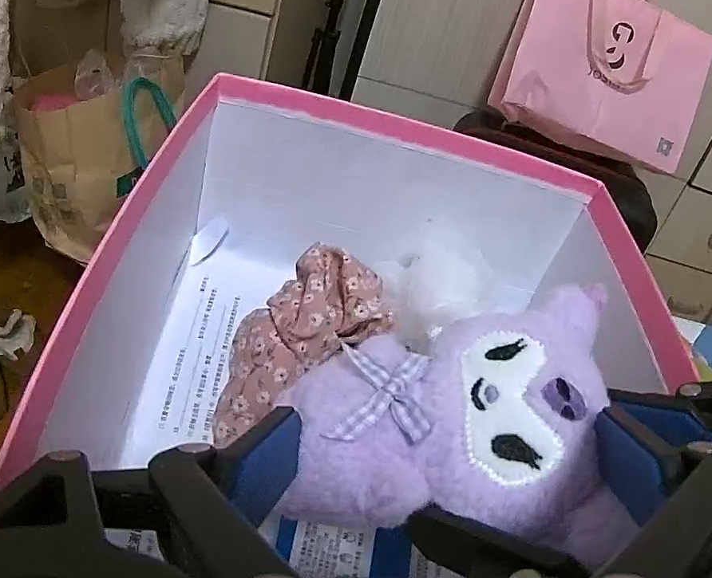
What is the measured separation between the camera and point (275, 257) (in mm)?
328

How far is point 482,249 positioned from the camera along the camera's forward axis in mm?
315

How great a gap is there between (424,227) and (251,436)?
0.20 m

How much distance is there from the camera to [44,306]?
105.6cm

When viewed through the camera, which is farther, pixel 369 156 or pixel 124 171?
pixel 124 171

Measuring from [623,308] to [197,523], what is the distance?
0.22 m

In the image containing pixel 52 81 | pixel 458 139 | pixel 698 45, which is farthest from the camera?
pixel 52 81

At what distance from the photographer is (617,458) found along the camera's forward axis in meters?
0.12

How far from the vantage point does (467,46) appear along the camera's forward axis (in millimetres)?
932

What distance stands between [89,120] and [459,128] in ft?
1.96

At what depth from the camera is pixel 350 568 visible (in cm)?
20.2

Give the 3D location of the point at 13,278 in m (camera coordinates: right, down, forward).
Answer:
(-0.711, -0.018, 1.085)

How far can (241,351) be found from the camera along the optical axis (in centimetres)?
25.1

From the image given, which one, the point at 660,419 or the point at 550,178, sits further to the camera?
the point at 550,178

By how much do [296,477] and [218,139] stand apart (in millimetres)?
192

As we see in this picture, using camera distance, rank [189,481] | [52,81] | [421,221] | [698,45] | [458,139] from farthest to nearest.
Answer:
[52,81]
[698,45]
[421,221]
[458,139]
[189,481]

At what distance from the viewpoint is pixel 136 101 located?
90.2 centimetres

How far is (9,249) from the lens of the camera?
113.3 centimetres

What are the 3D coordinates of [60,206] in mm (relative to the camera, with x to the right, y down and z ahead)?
(-501, -134, 908)

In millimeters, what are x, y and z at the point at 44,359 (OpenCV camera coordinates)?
(-76, 17, 130)

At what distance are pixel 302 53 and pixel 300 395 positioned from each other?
46.45 inches

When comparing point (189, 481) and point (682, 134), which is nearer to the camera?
point (189, 481)

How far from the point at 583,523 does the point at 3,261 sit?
1270 millimetres
